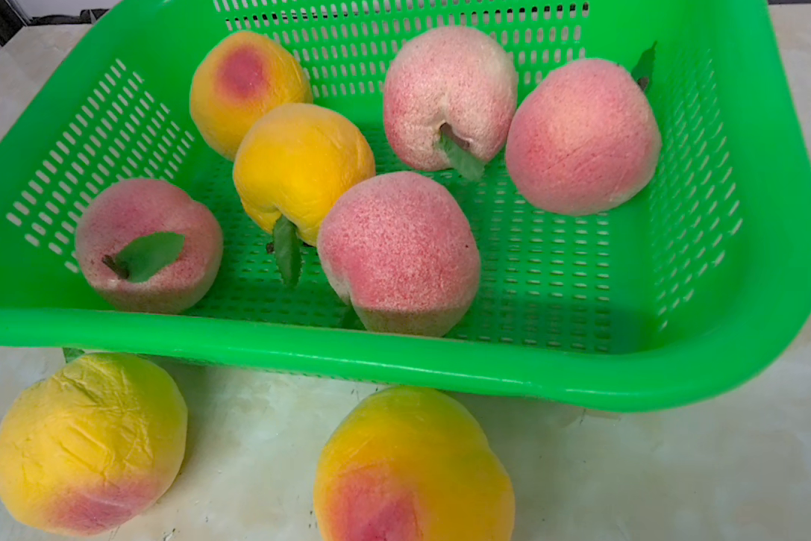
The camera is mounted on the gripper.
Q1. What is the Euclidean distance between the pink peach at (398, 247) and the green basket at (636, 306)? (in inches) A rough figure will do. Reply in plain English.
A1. Approximately 5 inches.

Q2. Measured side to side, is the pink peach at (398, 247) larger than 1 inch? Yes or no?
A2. yes

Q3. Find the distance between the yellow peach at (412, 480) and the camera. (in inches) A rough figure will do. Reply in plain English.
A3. The yellow peach at (412, 480) sits about 7 inches away.

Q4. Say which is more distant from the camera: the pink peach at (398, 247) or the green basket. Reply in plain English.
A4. I think the green basket.

